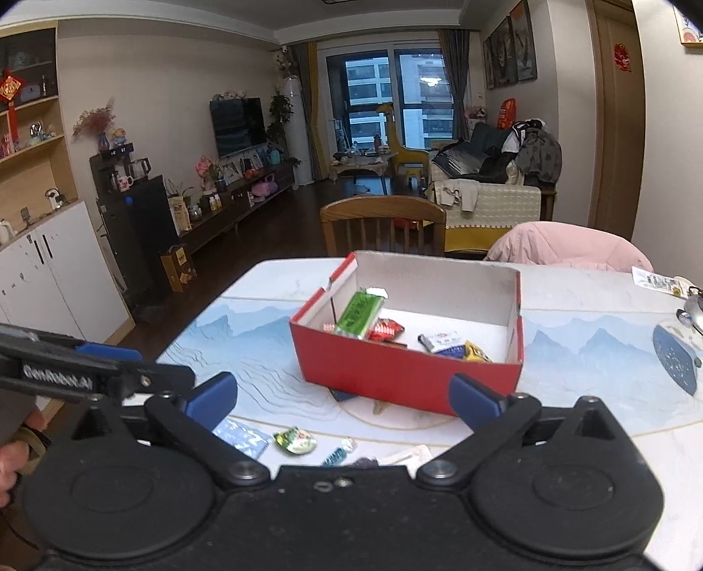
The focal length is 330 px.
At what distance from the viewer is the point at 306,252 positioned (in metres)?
2.697

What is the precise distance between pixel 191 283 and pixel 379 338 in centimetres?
235.1

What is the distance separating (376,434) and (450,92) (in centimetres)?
503.0

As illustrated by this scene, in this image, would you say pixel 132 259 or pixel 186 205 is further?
pixel 186 205

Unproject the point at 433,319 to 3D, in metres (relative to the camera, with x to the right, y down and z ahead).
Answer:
(0.152, 0.035, 0.549)

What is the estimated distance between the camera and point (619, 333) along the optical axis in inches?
17.15

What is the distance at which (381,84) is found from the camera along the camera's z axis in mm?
4186

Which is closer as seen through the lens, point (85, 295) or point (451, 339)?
point (451, 339)

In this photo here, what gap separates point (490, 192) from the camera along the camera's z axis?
182.1 centimetres

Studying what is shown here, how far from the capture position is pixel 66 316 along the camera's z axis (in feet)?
4.681

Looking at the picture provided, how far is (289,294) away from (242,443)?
1.204ft

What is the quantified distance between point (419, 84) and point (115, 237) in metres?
4.425

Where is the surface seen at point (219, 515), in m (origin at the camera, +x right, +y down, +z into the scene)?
(-0.021, 0.036, 0.043)

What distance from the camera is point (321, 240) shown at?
290.5cm

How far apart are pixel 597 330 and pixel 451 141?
4474mm

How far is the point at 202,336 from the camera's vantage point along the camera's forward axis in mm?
580

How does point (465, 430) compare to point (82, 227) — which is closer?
point (465, 430)

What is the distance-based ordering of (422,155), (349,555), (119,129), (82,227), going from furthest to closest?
(422,155), (119,129), (82,227), (349,555)

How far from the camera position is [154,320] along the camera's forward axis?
2023 mm

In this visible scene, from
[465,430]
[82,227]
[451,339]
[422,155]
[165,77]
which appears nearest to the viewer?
[465,430]

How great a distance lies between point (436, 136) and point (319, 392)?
4.928 meters

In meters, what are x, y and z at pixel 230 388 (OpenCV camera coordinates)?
(-0.043, 0.034, 0.115)

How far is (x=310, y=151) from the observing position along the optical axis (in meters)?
4.676
